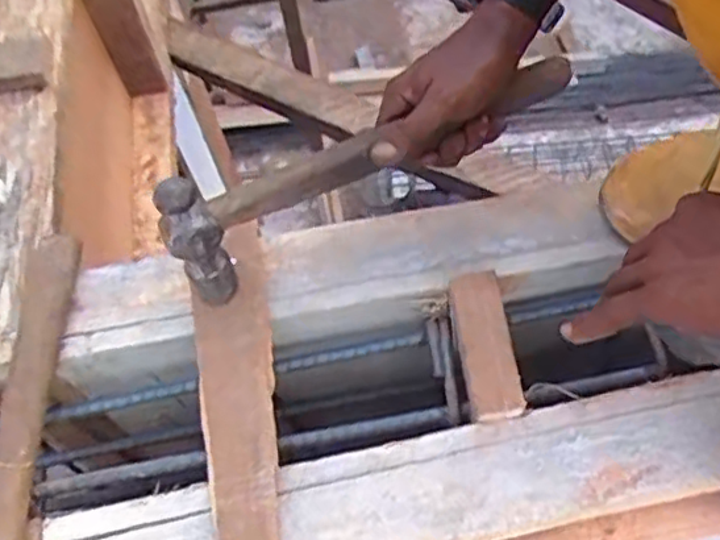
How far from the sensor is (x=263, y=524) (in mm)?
463

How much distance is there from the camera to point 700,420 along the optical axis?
48.4 cm

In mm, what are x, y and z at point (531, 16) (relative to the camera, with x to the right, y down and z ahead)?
(116, -172, 511)

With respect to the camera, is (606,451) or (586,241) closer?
(606,451)

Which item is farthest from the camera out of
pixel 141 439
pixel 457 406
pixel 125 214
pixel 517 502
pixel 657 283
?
pixel 125 214

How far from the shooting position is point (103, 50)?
1018 mm

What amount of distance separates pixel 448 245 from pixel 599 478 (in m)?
0.196

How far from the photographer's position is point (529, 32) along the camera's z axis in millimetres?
518

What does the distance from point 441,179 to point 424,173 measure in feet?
0.060

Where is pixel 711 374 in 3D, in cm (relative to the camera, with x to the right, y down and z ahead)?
(23.3, 6.9, 49.7)

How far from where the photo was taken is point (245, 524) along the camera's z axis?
461 mm

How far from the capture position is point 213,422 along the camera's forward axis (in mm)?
499

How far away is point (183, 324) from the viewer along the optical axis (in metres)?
0.553

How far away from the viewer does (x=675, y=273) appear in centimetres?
38.1

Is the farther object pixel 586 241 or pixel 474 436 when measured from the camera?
pixel 586 241

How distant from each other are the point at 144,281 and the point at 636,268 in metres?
0.351

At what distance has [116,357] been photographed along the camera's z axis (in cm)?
55.6

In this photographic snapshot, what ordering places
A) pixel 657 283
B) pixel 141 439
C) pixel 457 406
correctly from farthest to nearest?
1. pixel 141 439
2. pixel 457 406
3. pixel 657 283

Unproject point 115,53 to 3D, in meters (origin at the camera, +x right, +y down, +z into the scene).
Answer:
(-0.323, -0.286, 1.012)

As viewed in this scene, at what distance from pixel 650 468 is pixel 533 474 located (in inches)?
2.91

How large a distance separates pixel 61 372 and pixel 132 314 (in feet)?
0.218

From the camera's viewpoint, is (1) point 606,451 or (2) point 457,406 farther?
(2) point 457,406

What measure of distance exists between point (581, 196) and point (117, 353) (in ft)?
1.192
